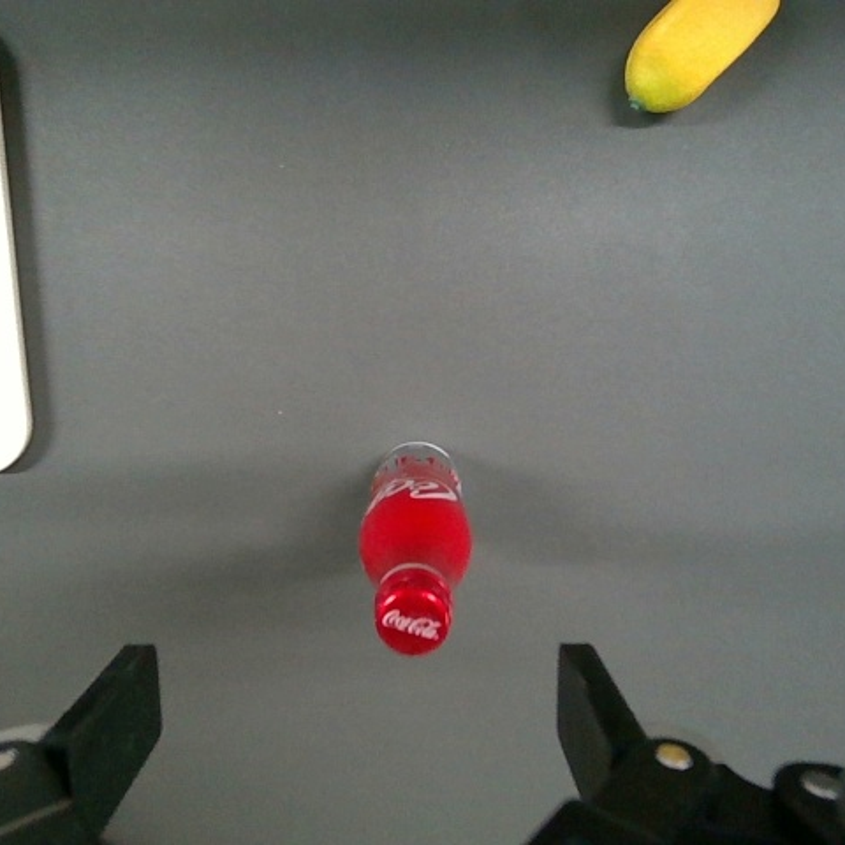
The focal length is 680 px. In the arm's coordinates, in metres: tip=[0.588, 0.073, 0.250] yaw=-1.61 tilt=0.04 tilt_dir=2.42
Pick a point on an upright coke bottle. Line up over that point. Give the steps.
Upright coke bottle: at (418, 562)
Where the gripper would land: (383, 477)
Error right in the image ≈ 0.016 m
Error up in the image ≈ -0.013 m
Image right, in the arm's axes = (cos(yaw), sin(yaw)) = (cos(-1.61), sin(-1.61)) = (-0.039, -0.999)
Image up, in the arm's axes = (-sin(yaw), cos(yaw)) = (0.999, -0.039)
Move = error right × image right + error up × image up = 0.016 × (-0.039, -0.999) + (-0.013) × (0.999, -0.039) = (-0.014, -0.015) m
New position = tip + move = (0.588, 0.073) + (-0.014, -0.015) = (0.574, 0.058) m
Distance to move = √((-0.014)² + (-0.015)²) = 0.021 m
Lined up already (within 0.02 m)? 0.021 ≥ 0.02, so no
